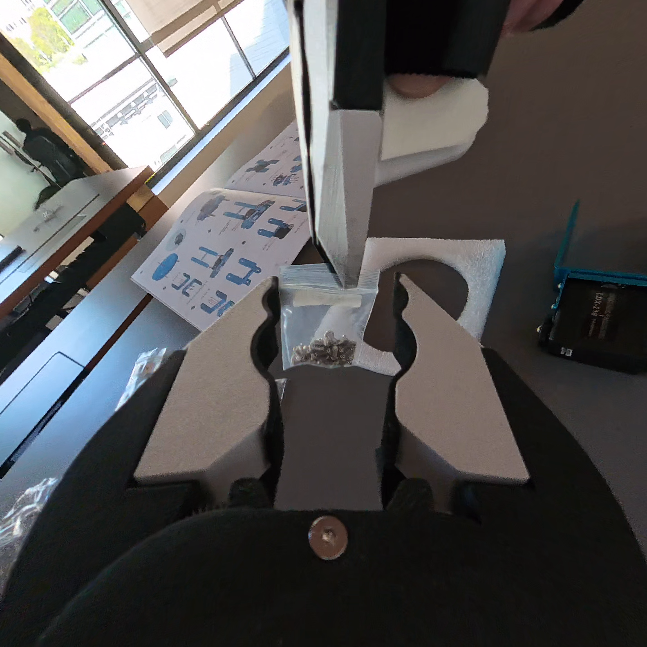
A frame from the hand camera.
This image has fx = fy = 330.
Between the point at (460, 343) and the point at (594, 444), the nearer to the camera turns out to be the point at (460, 343).
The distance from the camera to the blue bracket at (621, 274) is 17.0 cm.
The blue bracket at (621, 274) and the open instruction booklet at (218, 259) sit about 37.9 cm from each other.
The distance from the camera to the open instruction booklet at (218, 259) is 40.8 cm.
